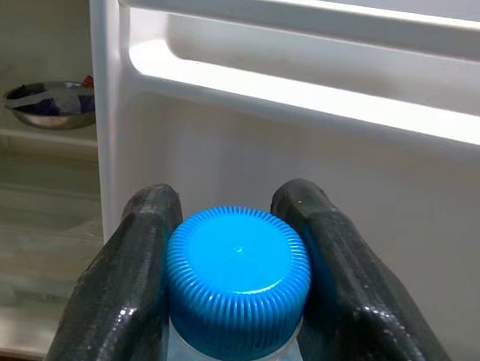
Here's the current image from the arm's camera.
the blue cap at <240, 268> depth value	6.7 centimeters.
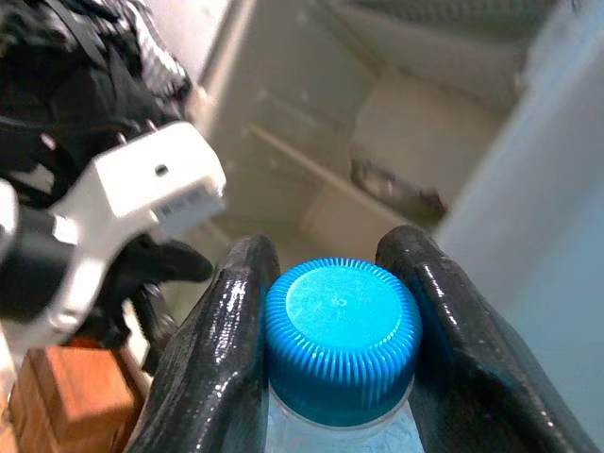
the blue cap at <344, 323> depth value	6.8 centimeters.
